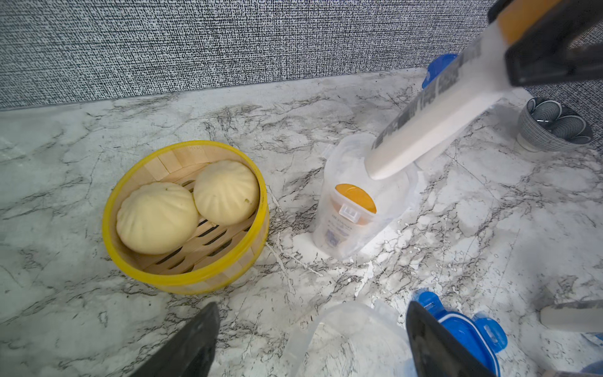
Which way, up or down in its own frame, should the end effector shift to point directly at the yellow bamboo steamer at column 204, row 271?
For pointing at the yellow bamboo steamer at column 204, row 271, the required vertical shift in the gripper frame is down.
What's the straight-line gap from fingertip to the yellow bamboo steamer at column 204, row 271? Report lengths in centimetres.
Measured from the fingertips, the yellow bamboo steamer at column 204, row 271 is 13.7 cm away.
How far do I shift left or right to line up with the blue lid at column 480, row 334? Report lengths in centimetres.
Centering the tool tip on the blue lid at column 480, row 334 calls for a sideways translation of 19.8 cm to the right.
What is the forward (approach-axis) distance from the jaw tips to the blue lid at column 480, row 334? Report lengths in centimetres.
To be level with the blue lid at column 480, row 334, the gripper must still advance 8.4 cm.
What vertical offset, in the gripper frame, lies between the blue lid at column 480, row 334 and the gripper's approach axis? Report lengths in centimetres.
To line the gripper up with the blue lid at column 480, row 334 in its own frame, it must move 15.8 cm down.
